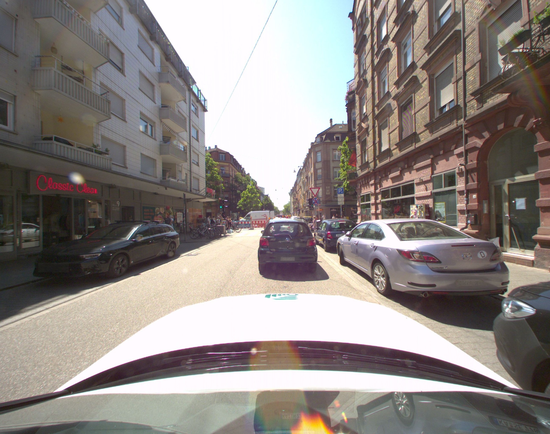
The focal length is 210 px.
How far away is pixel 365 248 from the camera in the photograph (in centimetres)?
469

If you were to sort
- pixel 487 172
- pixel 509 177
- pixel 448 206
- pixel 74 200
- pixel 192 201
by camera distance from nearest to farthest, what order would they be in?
pixel 509 177 → pixel 487 172 → pixel 448 206 → pixel 74 200 → pixel 192 201

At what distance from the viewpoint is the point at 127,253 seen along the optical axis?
6132mm

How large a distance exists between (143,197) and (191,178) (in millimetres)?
7244

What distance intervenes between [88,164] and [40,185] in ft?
7.01

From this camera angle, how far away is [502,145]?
23.7ft

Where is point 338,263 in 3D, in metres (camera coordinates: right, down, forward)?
(1.95, 1.53, 6.75)

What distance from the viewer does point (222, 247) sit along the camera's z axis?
436 inches

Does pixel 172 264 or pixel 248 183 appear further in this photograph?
pixel 248 183

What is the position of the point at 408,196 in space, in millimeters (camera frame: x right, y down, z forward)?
(6772, -985, 10739)

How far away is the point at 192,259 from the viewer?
8089 mm

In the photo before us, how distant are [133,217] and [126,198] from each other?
156cm

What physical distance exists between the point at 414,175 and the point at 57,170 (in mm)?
15891

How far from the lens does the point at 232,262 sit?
7.09 metres

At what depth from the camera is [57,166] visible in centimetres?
791

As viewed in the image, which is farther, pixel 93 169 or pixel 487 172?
pixel 93 169

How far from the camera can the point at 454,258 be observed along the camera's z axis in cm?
358

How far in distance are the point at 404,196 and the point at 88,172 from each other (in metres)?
15.3

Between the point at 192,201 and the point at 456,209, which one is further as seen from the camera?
the point at 192,201

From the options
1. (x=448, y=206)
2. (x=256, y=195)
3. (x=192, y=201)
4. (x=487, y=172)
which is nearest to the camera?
(x=487, y=172)

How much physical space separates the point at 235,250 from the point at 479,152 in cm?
1024

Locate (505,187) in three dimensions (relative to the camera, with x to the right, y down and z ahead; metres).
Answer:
(7.97, -0.98, 7.22)

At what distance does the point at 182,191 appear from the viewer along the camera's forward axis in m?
16.3
